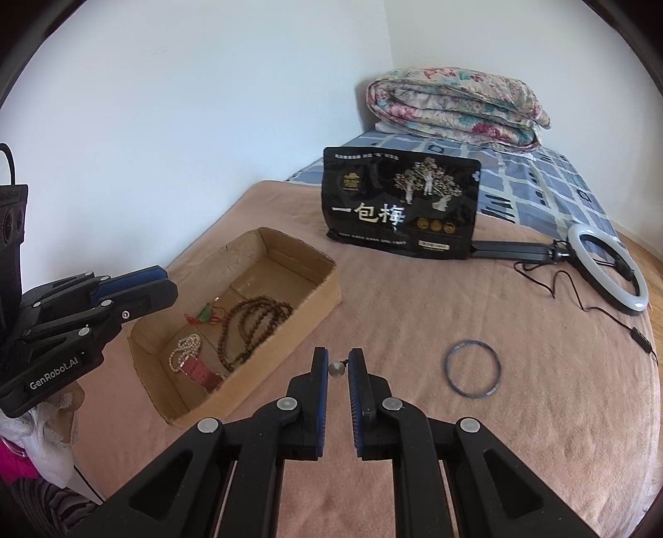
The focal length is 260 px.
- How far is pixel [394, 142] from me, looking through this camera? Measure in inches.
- roughly 32 inches
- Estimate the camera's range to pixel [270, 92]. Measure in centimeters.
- roughly 52 centimeters
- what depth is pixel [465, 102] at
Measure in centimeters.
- roughly 67 centimeters
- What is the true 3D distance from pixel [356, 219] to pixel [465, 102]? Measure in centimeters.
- roughly 81 centimeters
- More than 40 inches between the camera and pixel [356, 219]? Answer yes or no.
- no
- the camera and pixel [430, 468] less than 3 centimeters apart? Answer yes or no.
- no
